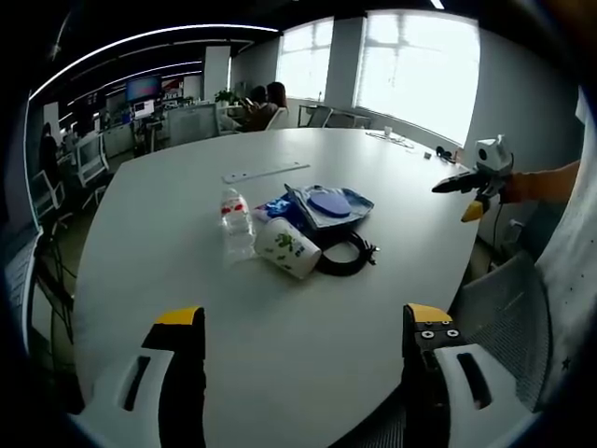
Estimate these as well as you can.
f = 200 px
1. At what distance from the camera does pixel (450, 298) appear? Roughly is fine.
27 centimetres
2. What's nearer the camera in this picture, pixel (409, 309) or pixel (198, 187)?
pixel (409, 309)
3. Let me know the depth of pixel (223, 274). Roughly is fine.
28 centimetres
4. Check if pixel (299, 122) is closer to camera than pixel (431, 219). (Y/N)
N
